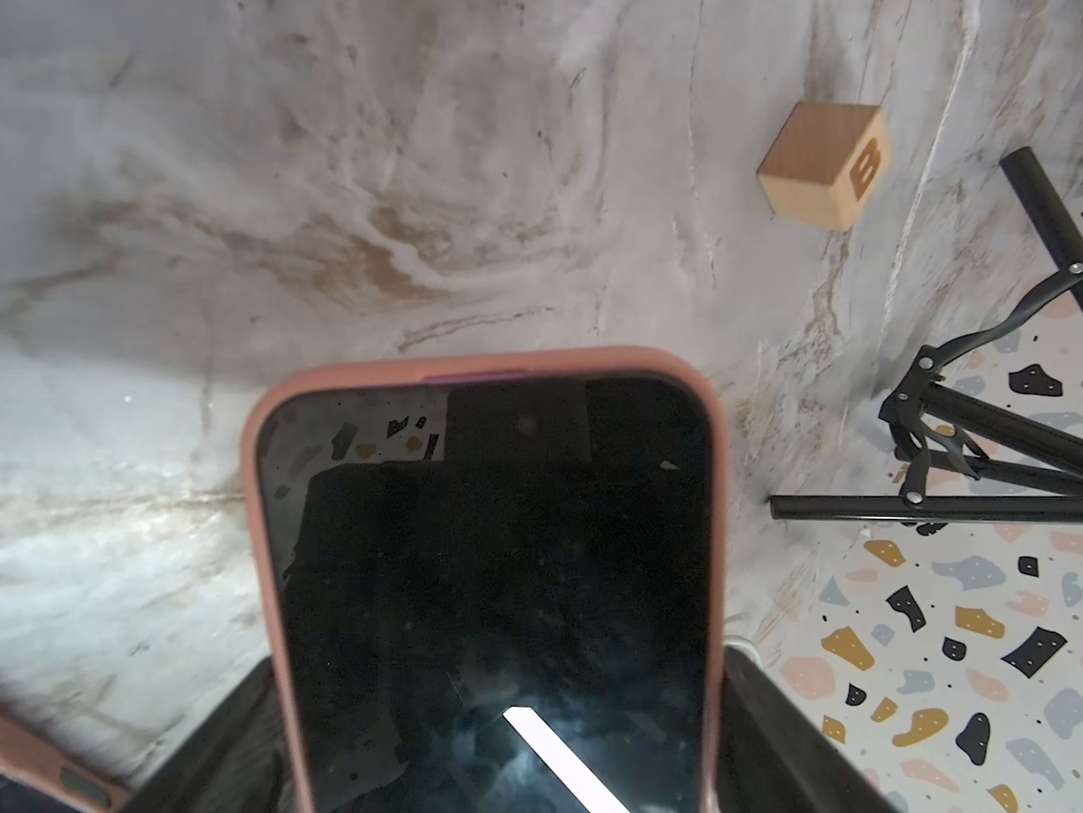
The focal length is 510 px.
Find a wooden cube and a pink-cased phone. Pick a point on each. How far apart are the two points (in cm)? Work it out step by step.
Wooden cube: pixel (826, 159), depth ≈ 18.1 cm
Pink-cased phone: pixel (584, 361), depth ≈ 7.7 cm
Gap in the image plane ≈ 12.6 cm
Depth gap = 18.1 − 7.7 = 10.4 cm
Straight-line distance = √(gap in the image plane² + depth gap²) = √(12.6² + 10.4²) = 16.3 cm
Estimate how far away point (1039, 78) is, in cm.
31.9
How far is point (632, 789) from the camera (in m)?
0.087
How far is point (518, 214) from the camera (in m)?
0.142
